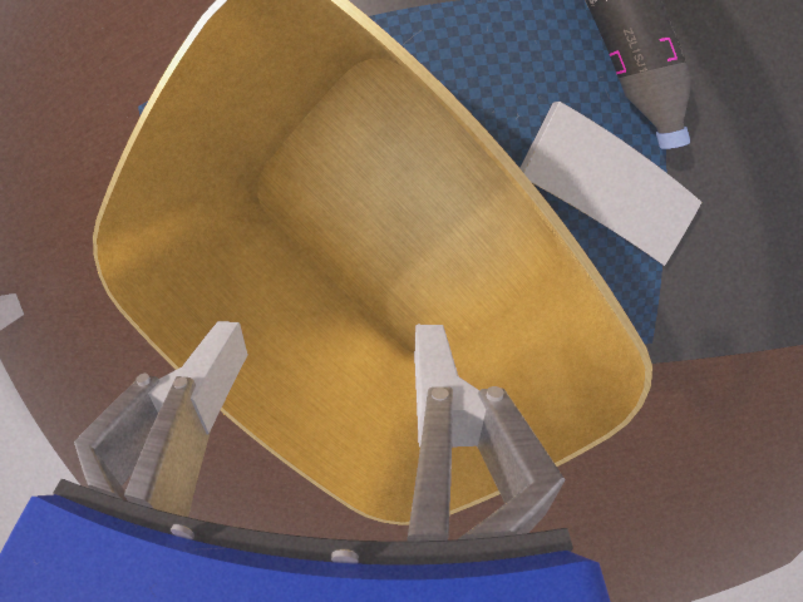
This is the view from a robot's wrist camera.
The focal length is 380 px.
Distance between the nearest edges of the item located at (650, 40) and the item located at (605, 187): 0.015 m
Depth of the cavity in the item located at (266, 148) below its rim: 0.208 m
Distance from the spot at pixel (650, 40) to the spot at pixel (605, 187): 0.134 m
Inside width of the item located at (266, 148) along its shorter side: 0.198 m
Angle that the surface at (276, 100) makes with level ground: 90°
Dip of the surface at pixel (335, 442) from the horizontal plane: 90°
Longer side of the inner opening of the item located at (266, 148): 0.270 m
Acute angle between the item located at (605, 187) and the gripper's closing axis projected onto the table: 23°
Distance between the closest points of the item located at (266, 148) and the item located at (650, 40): 0.124 m
